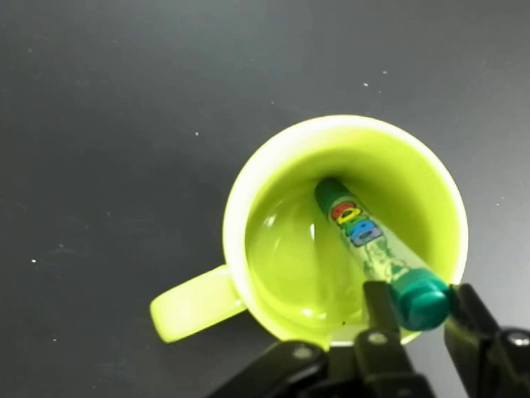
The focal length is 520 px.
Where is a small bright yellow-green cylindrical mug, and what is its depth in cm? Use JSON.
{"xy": [291, 276], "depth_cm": 26.8}
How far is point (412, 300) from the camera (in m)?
0.162
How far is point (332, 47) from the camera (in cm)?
28.7
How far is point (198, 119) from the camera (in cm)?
27.4
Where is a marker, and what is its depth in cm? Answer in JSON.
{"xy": [389, 260], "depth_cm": 18.1}
